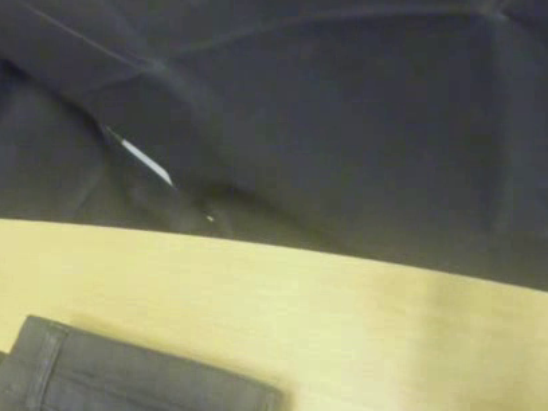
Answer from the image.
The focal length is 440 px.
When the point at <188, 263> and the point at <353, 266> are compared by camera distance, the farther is the point at <188, 263>.
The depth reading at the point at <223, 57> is 15.1 inches.
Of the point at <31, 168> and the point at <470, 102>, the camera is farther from the point at <31, 168>.
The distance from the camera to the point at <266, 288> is 8.1 inches.
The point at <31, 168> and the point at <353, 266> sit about 20.9 inches from each other.
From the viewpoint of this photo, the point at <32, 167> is 21.8 inches away.
